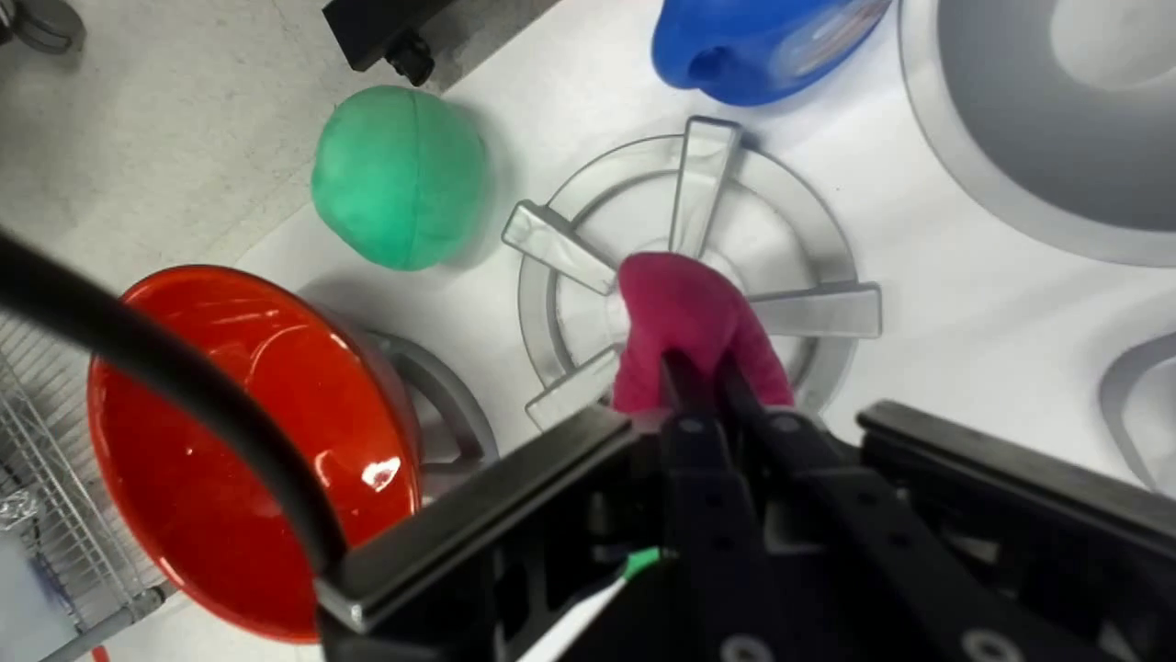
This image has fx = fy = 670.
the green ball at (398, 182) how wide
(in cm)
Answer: Something like 6.0 cm.
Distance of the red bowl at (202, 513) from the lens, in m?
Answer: 0.310 m.
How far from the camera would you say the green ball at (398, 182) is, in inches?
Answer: Depth: 9.2 in.
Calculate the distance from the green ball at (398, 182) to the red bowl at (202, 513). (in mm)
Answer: About 191 mm, straight-line.
